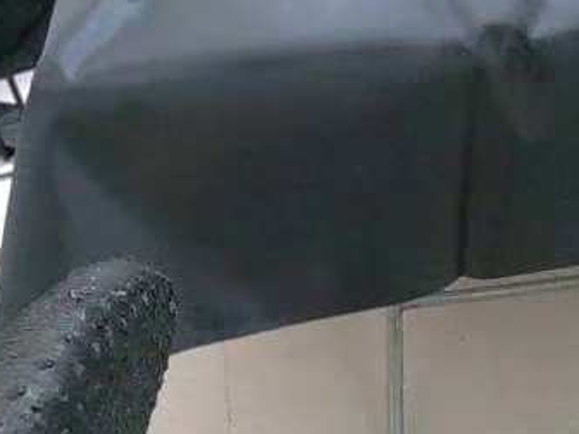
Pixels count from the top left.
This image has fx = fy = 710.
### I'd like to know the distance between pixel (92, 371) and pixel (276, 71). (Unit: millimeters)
The actual distance between pixel (92, 371) and pixel (276, 71) is close to 174 millimeters.

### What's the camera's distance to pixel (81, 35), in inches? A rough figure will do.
From the viewpoint of this photo, pixel (81, 35) is 10 inches away.

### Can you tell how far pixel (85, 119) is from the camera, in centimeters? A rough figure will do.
The distance between the lens and pixel (85, 119) is 24 centimeters.

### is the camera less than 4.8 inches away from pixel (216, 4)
No.

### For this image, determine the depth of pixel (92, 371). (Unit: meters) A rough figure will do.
The distance between the lens and pixel (92, 371) is 0.07 meters.

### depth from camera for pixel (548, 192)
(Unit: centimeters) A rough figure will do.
Measured from the camera, pixel (548, 192) is 25 centimeters away.

